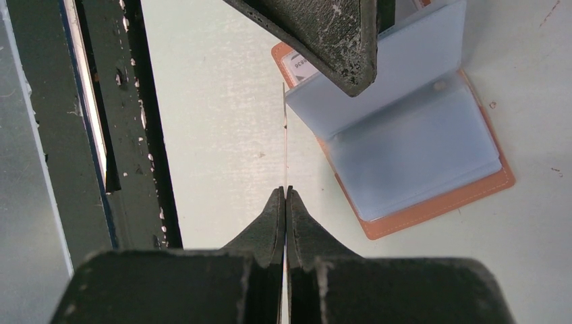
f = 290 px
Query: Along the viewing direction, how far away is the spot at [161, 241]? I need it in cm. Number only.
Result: 26.8
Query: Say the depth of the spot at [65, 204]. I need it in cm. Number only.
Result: 28.4
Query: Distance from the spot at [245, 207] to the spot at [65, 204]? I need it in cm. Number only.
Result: 19.0
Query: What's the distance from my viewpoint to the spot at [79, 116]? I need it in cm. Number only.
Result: 26.0
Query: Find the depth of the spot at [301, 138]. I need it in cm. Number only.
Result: 22.0
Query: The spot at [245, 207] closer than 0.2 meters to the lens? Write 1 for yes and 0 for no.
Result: 0
